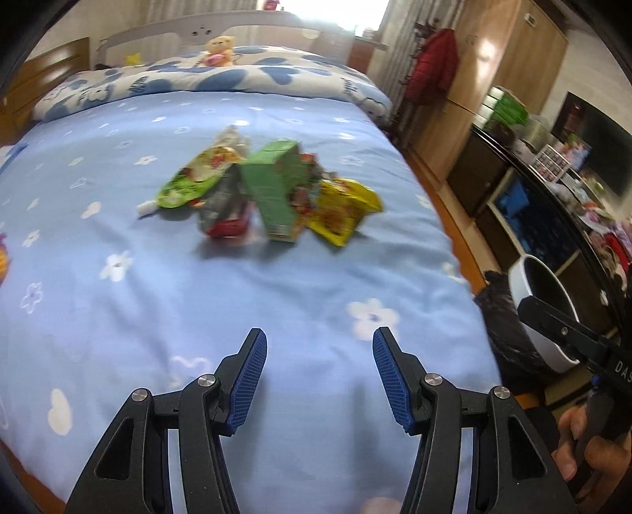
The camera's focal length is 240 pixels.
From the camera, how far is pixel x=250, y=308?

0.184 metres

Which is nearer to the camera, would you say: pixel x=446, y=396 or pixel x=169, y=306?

pixel x=446, y=396

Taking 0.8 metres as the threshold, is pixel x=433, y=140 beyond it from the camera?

yes

